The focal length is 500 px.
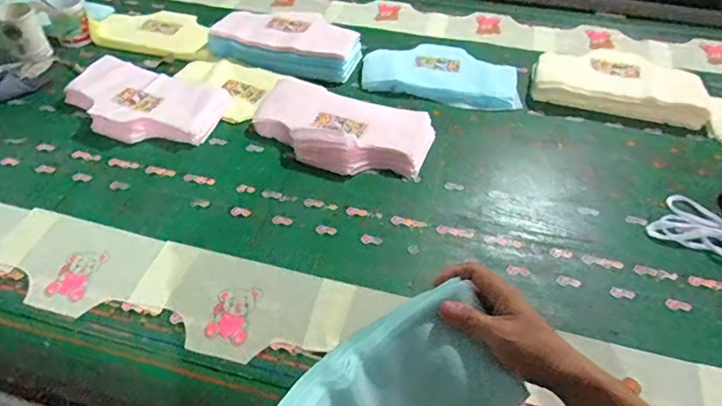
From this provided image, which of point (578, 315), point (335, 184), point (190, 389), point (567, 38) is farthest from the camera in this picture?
point (567, 38)

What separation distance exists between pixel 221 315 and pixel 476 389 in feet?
1.286

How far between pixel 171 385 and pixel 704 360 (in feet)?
2.278

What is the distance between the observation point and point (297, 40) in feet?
3.434

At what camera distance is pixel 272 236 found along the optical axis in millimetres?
808

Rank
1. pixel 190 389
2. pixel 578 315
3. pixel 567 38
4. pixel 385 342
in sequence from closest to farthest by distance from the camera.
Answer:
1. pixel 385 342
2. pixel 190 389
3. pixel 578 315
4. pixel 567 38

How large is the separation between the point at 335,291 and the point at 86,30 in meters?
0.883

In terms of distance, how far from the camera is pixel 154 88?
98.6cm

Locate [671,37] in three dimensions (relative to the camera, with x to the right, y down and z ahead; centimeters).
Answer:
(76.2, -40.8, 120.8)

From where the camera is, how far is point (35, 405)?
2.081 ft

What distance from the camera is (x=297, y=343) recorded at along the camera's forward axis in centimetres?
68.8

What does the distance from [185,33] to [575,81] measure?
0.855m

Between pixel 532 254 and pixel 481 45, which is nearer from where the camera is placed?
pixel 532 254

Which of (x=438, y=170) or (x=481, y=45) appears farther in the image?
(x=481, y=45)

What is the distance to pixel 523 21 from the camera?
1.233 m

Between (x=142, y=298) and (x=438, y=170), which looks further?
(x=438, y=170)

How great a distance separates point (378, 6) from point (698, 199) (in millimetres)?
849

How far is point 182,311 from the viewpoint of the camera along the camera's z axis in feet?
2.362

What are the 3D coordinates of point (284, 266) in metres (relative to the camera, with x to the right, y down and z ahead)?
(-0.117, 0.096, 0.773)

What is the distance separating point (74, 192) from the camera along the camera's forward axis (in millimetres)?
858

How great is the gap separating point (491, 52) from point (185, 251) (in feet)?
2.599

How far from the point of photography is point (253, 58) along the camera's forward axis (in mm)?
1062

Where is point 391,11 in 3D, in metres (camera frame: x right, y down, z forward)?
(0.081, -0.502, 1.278)
